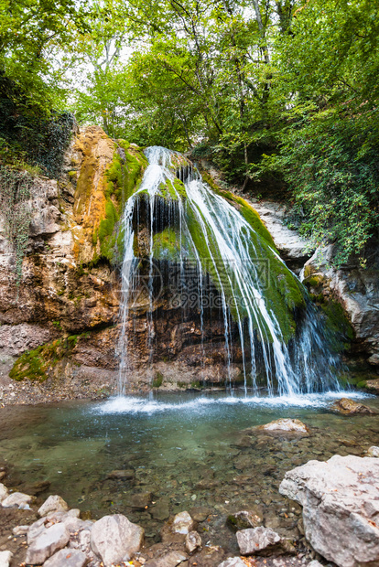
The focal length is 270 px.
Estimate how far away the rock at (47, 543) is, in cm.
185.0
